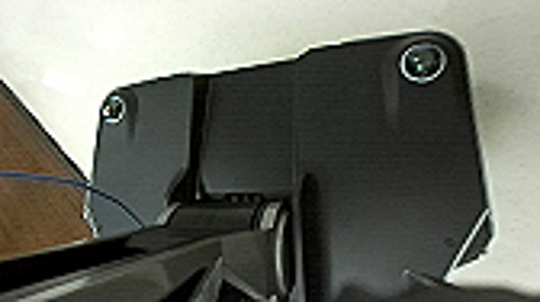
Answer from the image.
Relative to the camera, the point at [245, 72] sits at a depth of 53.7 cm.
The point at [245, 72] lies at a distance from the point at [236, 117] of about 8.9 cm.
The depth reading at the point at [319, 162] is 41.3 cm.
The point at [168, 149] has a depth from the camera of 50.9 cm.
